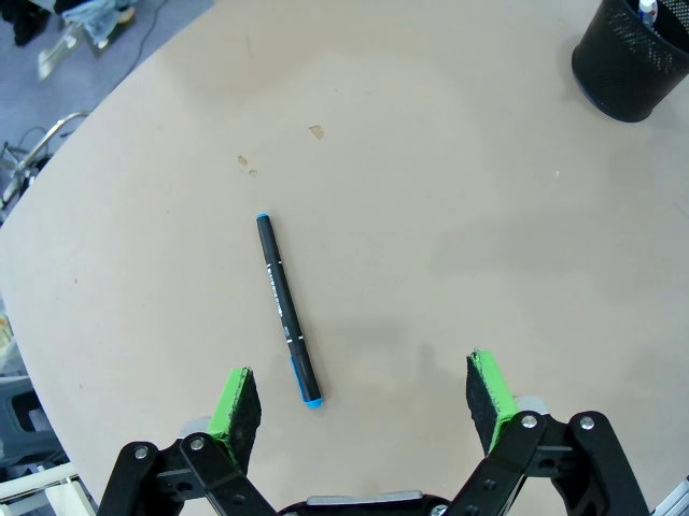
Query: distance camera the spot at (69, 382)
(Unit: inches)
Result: 11.0 inches.
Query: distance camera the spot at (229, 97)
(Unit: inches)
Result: 11.0 inches.
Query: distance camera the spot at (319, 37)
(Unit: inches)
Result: 10.7 inches.
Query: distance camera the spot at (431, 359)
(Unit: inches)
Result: 9.2 inches.
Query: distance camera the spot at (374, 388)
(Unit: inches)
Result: 9.4 inches.
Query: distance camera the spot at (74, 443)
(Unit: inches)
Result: 10.8 inches.
